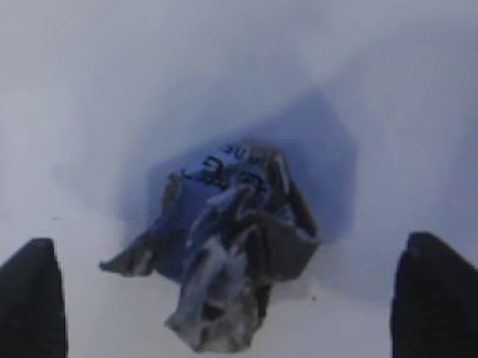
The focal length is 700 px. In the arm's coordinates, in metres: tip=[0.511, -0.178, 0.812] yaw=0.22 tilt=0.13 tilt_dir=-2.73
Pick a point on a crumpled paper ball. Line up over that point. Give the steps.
Crumpled paper ball: pixel (225, 243)
Where the gripper would land: (224, 255)
Offset right in the image ≈ 0.002 m
Offset up in the image ≈ 0.007 m
Image right, in the arm's axes = (cos(yaw), sin(yaw)) = (cos(0.22), sin(0.22)) = (0.976, 0.218)
Image up, in the arm's axes = (-sin(yaw), cos(yaw)) = (-0.218, 0.976)
Move = offset right · image right + offset up · image up = 0.002 · (0.976, 0.218) + 0.007 · (-0.218, 0.976) = (0.000, 0.007) m
New position = tip + move = (0.511, -0.178) + (0.000, 0.007) = (0.511, -0.171) m
Length of the move = √(0.000² + 0.007²) = 0.007 m
Already lined up (within 0.02 m)? 0.007 < 0.02, so yes
